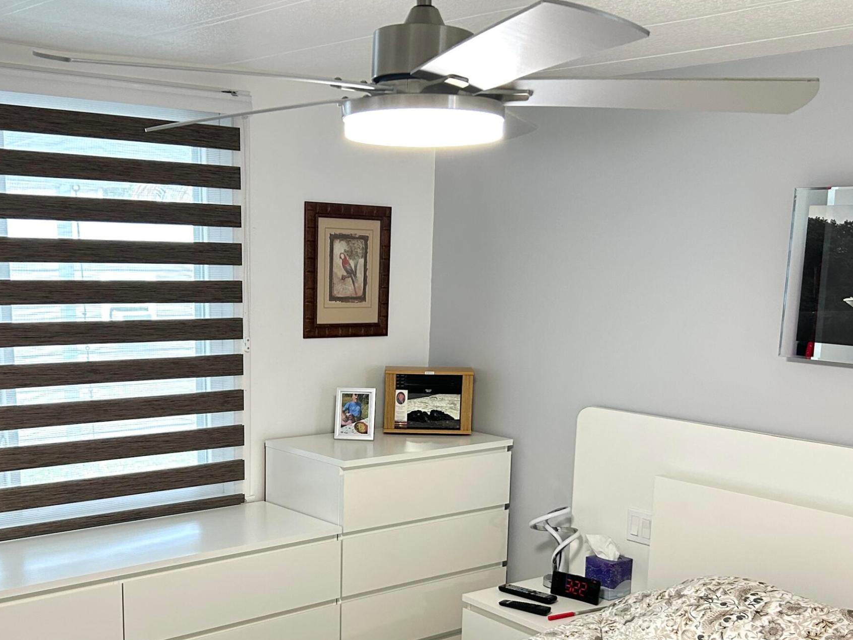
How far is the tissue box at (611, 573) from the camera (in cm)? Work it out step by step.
Endpoints: (584, 570), (632, 570)
Physical size ≈ 16.3 cm
Apparent size = 632 − 584 = 48 px
Focal length ≈ 1090 px
Depth = focal length × physical size ÷ apparent size = 1090 × 16.3 ÷ 48 = 370.1 cm
